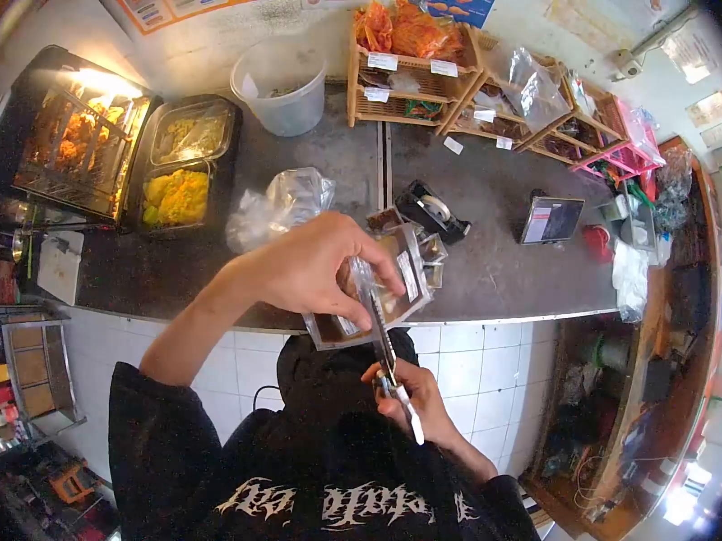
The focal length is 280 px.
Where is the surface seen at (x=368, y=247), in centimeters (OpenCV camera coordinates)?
(0.6, -1.8, 21.6)

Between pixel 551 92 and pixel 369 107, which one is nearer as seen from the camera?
pixel 551 92

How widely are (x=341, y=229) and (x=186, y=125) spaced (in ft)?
2.917

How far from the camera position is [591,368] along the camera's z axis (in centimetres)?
132.5

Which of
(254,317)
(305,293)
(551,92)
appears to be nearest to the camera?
(305,293)

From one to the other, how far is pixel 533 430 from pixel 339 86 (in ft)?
7.667

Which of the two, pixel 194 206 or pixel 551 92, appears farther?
pixel 194 206

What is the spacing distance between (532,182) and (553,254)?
25.2 centimetres

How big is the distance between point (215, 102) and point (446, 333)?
1586 mm

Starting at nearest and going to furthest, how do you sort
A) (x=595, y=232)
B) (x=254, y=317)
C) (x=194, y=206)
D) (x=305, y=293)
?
(x=305, y=293) → (x=254, y=317) → (x=194, y=206) → (x=595, y=232)

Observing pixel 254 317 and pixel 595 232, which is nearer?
pixel 254 317

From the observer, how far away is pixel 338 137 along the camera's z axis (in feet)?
2.446

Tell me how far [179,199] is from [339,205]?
0.482 m

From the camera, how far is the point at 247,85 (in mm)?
601

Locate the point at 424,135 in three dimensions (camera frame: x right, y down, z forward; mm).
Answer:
(200, -425, 786)

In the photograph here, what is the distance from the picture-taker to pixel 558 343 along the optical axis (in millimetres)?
1461

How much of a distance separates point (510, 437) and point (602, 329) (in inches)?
39.73

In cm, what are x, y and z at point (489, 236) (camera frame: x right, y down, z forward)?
(38.0, -10.1, 76.1)

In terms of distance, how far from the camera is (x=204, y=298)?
20.3 cm

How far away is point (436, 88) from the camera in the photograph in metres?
0.592

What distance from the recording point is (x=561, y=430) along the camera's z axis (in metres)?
1.415

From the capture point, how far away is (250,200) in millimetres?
595

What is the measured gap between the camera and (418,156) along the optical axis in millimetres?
782
